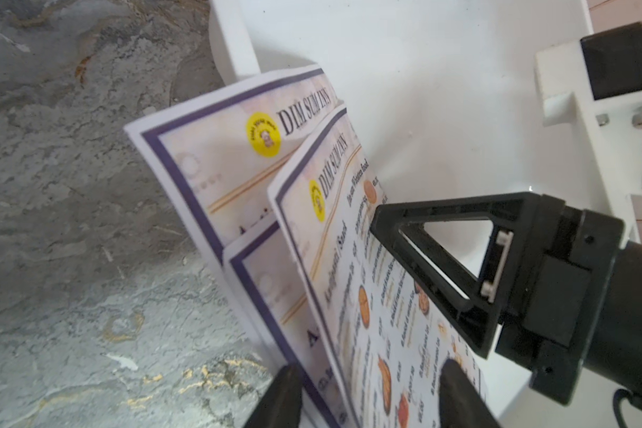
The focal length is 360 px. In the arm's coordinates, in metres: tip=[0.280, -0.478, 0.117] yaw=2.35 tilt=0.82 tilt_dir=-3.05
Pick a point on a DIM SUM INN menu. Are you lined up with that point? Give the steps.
DIM SUM INN menu: at (390, 341)
Going straight down, the gripper lands at: (350, 364)
Offset right in the image ≈ 0.037 m
Offset up in the image ≈ -0.007 m, ignoring height (the point only appears above the landing spot because of the viewpoint)
Image right, in the arm's axes = (cos(yaw), sin(yaw)) = (cos(2.35), sin(2.35)) = (-0.703, 0.711)
Image up, in the arm's axes = (-sin(yaw), cos(yaw)) = (-0.711, -0.703)
Move = offset right × image right + offset up × image up = 0.037 × (-0.703, 0.711) + (-0.007) × (-0.711, -0.703) = (-0.021, 0.031) m
Target = tip + move = (0.280, -0.478) + (-0.021, 0.031) = (0.259, -0.447) m
Length of the move = √((-0.021)² + 0.031²) = 0.037 m
Lined up (within 0.02 m)? 0.037 ≥ 0.02, so no
